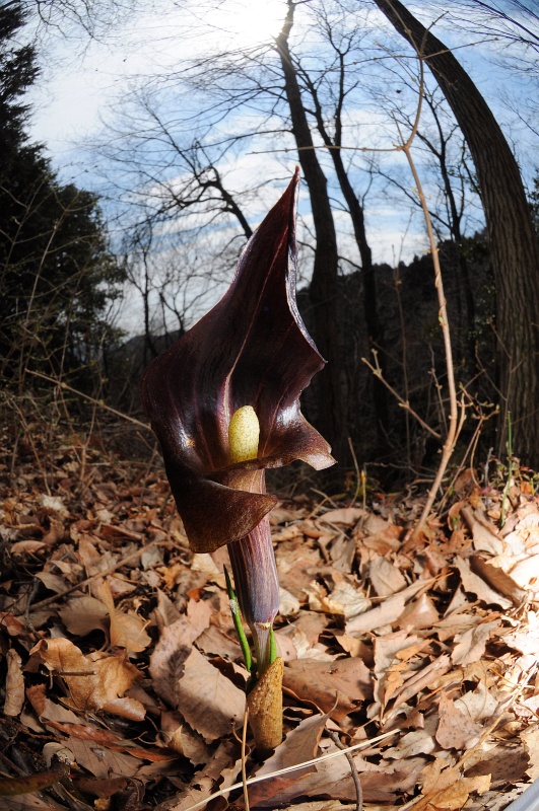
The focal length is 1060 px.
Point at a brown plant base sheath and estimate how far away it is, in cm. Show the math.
Pixel: (267, 709)
Edge pixels: (262, 757), (275, 659)
Apparent span = sqrt((275 - 262)^2 + (757 - 659)^2) = 99 px
True span: about 3.9 cm
Depth = focal length * true span / apparent span = 1060 * 3.9 / 99 = 41.8 cm
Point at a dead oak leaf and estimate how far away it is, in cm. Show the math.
Pixel: (87, 672)
Edge pixels: (32, 648), (132, 699)
Apparent span = sqrt((132 - 32)^2 + (699 - 648)^2) = 112 px
True span: about 5.0 cm
Depth = focal length * true span / apparent span = 1060 * 5.0 / 112 = 47.3 cm
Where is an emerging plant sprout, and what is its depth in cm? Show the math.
Pixel: (242, 426)
Edge pixels: (258, 746), (294, 174)
Apparent span = sqrt((294 - 258)^2 + (746 - 174)^2) = 573 px
True span: about 21.5 cm
Depth = focal length * true span / apparent span = 1060 * 21.5 / 573 = 39.8 cm
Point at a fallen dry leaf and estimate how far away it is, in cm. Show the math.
Pixel: (330, 684)
Edge pixels: (283, 676), (372, 691)
Apparent span = sqrt((372 - 283)^2 + (691 - 676)^2) = 90 px
True span: about 4.1 cm
Depth = focal length * true span / apparent span = 1060 * 4.1 / 90 = 48.3 cm
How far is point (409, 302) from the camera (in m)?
0.645
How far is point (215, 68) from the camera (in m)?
0.511
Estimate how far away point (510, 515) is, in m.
0.655
